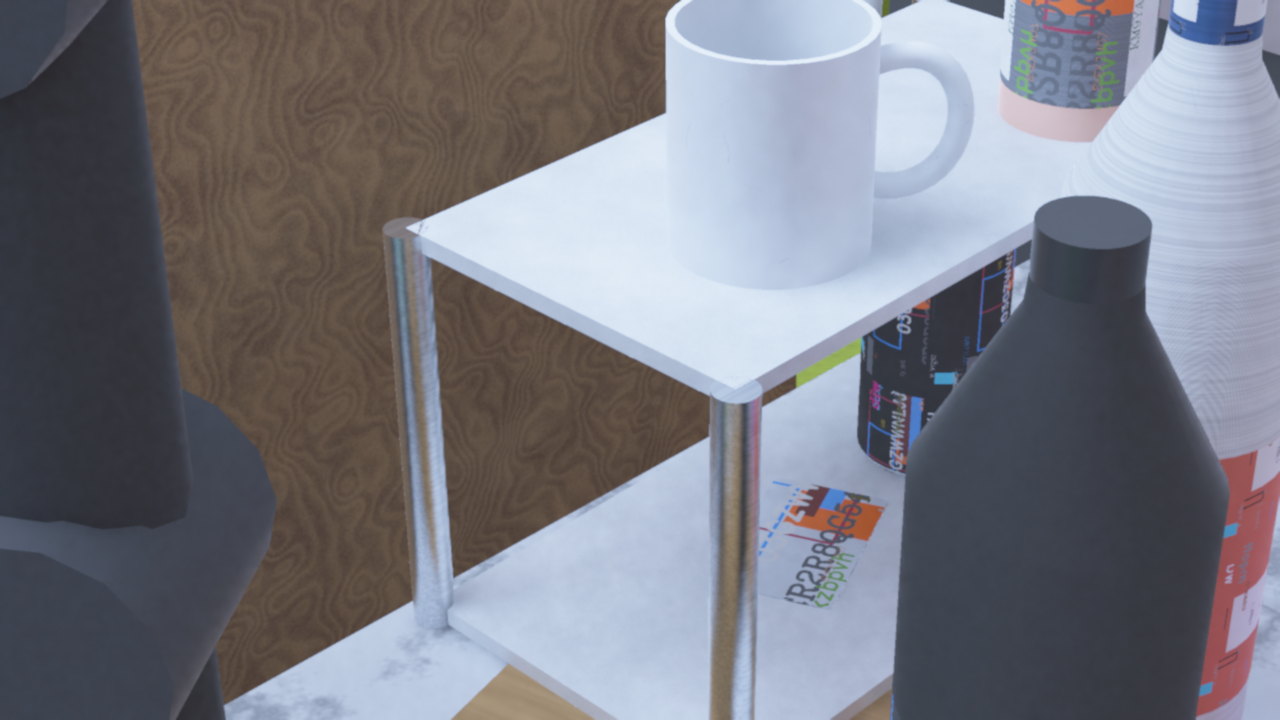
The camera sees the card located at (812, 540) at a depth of 960mm.
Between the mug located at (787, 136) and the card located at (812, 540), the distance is 256mm.
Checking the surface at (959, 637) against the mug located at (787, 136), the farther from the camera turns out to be the mug located at (787, 136).
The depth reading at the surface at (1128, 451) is 564mm.
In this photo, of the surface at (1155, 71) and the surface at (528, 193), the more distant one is the surface at (528, 193).
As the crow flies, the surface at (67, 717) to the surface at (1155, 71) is 397mm.
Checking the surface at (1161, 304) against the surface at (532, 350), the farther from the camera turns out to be the surface at (532, 350).
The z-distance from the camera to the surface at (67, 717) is 611mm.
